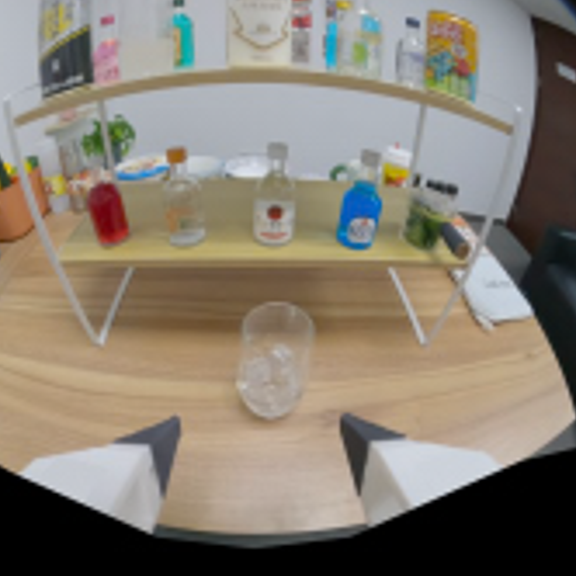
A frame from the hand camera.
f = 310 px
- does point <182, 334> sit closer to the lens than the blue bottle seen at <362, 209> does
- no
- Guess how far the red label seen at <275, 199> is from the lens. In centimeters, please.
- 26.2 cm from the camera.
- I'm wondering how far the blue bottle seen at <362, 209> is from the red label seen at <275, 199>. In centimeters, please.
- ~8.3 cm
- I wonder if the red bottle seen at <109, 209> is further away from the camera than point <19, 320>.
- no
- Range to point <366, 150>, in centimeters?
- Point <366, 150> sits about 25.3 cm away.
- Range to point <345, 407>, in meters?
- Roughly 0.343 m from the viewpoint.
